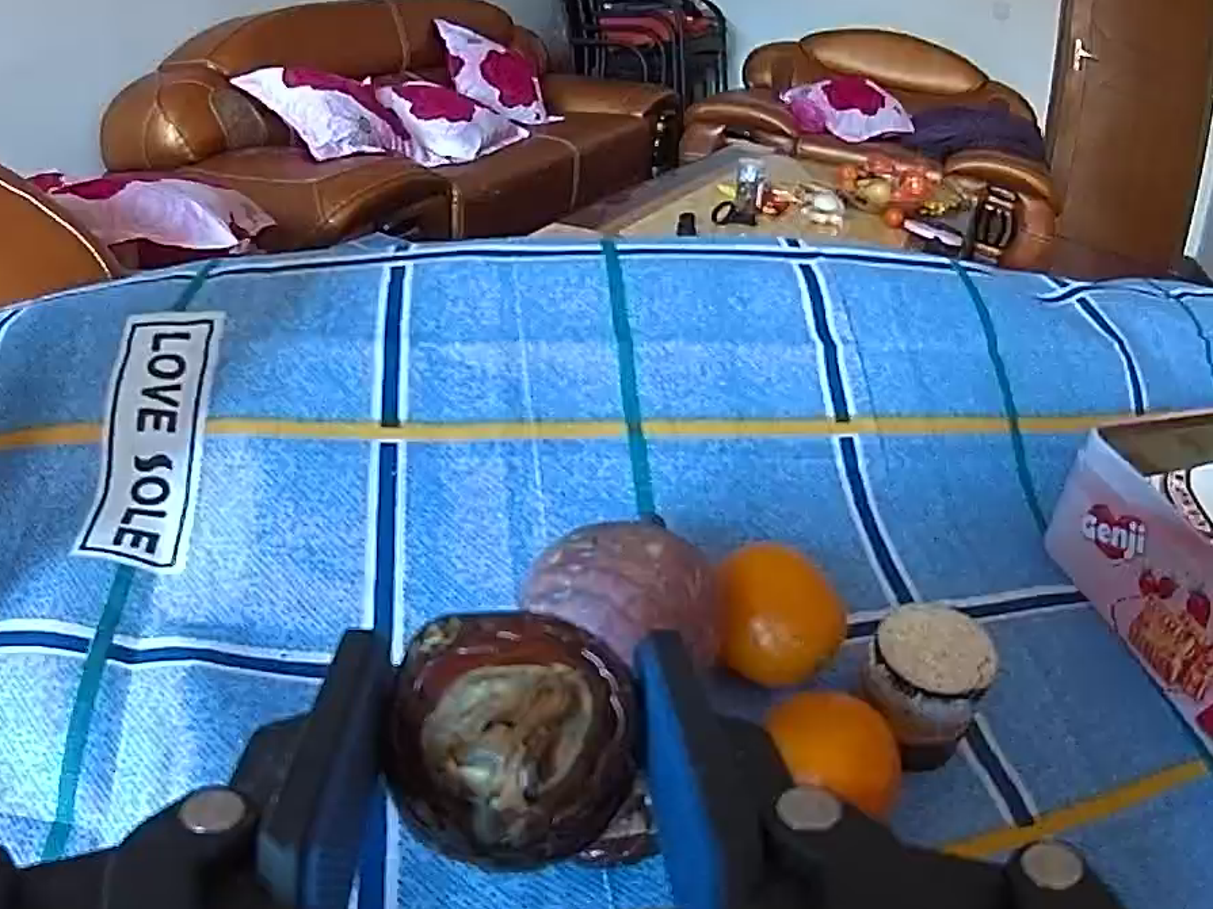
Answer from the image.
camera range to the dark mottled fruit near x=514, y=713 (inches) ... 3.9
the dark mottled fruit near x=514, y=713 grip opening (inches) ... 1.3
